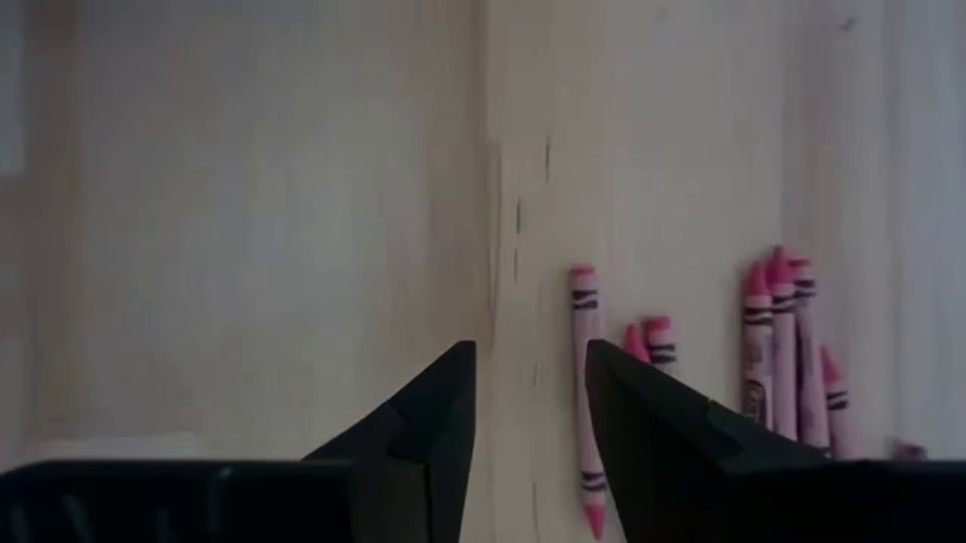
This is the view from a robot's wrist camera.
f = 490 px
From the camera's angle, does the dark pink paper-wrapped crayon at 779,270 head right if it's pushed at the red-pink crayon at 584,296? no
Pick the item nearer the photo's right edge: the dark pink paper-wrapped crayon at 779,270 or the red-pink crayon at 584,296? the dark pink paper-wrapped crayon
